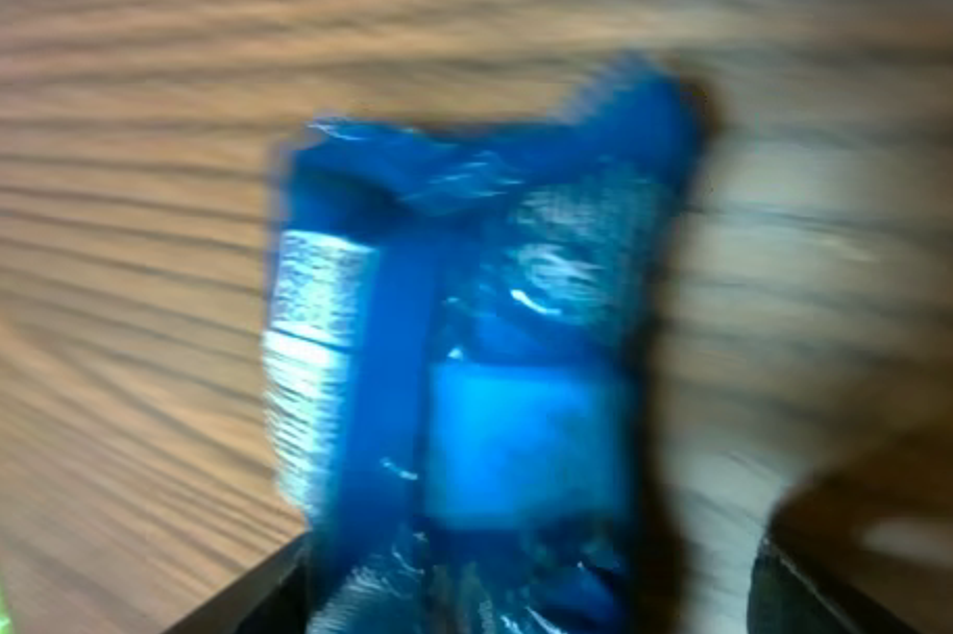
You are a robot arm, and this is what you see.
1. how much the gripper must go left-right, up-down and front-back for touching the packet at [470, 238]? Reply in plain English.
0.009 m to the left, 0.045 m up and 0.010 m forward.
